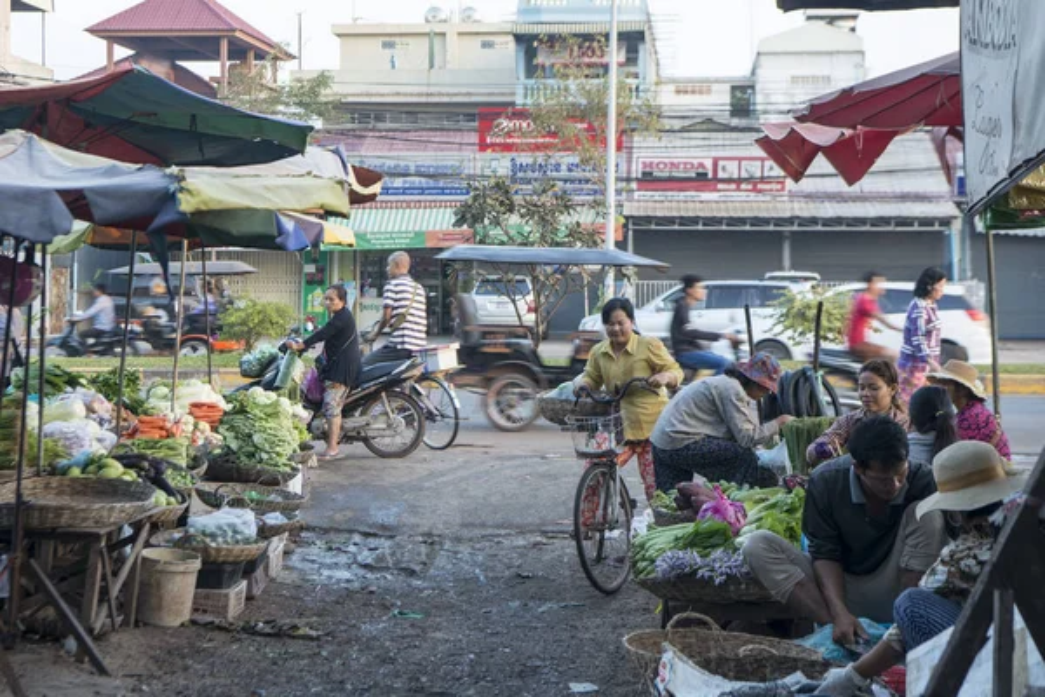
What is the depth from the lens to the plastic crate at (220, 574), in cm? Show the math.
Edges: (197, 575), (242, 575)
Actual span across the line of sight ≈ 24.5 cm
Span in the image = 242 - 197 = 45 px
Focal length ≈ 1250 px
Distance = focal length * actual span / span in the image = 1250 * 24.5 / 45 = 680.6 cm
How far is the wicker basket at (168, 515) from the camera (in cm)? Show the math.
Edges: (150, 518), (186, 513)
Actual span across the line of sight ≈ 19.0 cm
Span in the image = sqrt((186 - 150)^2 + (518 - 513)^2) = 36 px
Distance = focal length * actual span / span in the image = 1250 * 19.0 / 36 = 659.7 cm
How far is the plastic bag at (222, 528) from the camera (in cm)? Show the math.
Edges: (186, 526), (258, 526)
Actual span across the line of sight ≈ 39.7 cm
Span in the image = 258 - 186 = 72 px
Distance = focal length * actual span / span in the image = 1250 * 39.7 / 72 = 689.2 cm
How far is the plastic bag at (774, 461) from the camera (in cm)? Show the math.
Edges: (776, 443), (785, 476)
Actual span across the line of sight ≈ 21.9 cm
Span in the image = sqrt((785 - 776)^2 + (476 - 443)^2) = 34 px
Distance = focal length * actual span / span in the image = 1250 * 21.9 / 34 = 805.1 cm
